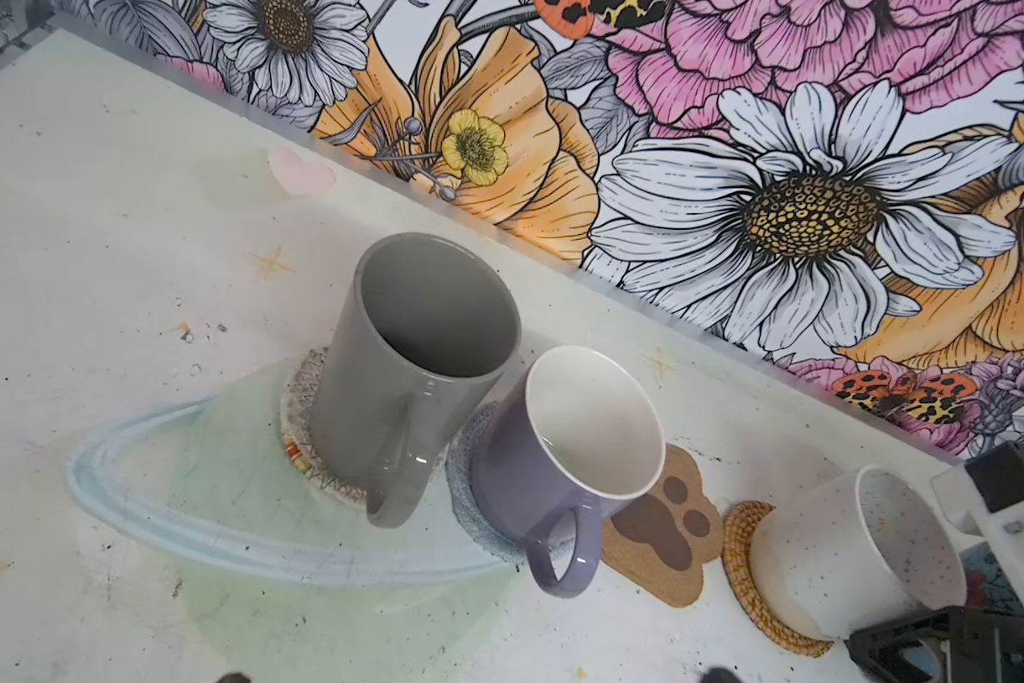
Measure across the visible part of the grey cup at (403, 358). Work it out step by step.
True size ~ 13.2 cm
Opposite edges: (330, 471), (471, 254)
Size in pixels = sqrt((471 - 330)**2 + (471 - 254)**2) = 259 px
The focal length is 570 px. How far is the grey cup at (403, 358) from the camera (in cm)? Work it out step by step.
Depth = focal length * true size / size in pixels = 570 * 13.2 / 259 = 29.1 cm
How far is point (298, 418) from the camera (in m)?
0.33
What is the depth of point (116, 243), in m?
0.34
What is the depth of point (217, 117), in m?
0.43
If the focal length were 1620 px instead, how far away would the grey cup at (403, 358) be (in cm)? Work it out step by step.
Depth = focal length * true size / size in pixels = 1620 * 13.2 / 259 = 82.6 cm
